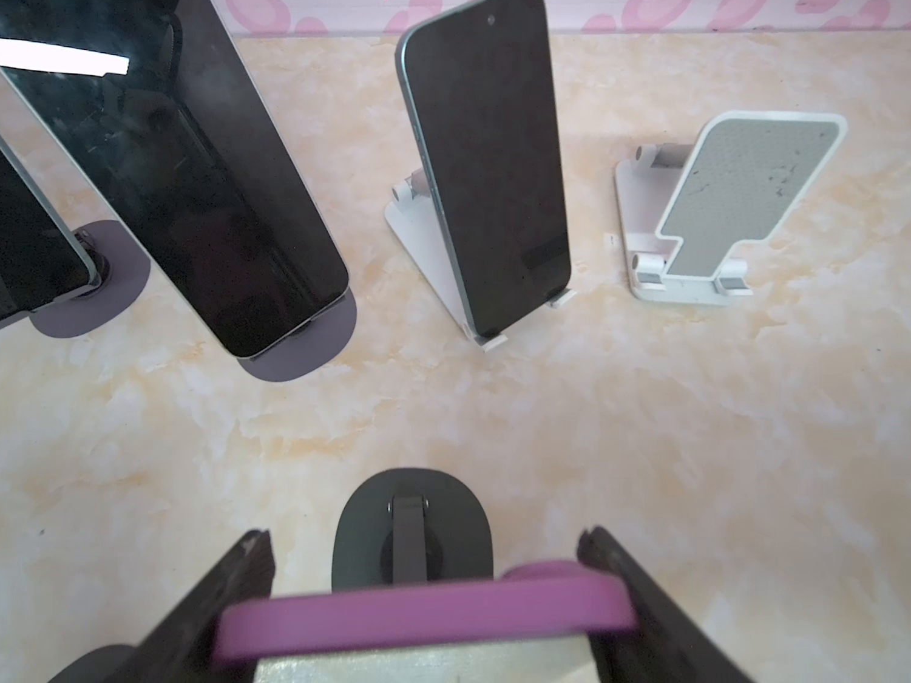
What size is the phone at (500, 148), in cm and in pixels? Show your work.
Physical size ≈ 14.4 cm
Edges: (462, 6), (542, 303)
Size in pixels = √((542 − 462)² + (303 − 6)²) = 308 px
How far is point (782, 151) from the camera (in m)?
0.201
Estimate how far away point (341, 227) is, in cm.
29.6
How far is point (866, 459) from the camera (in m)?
0.225
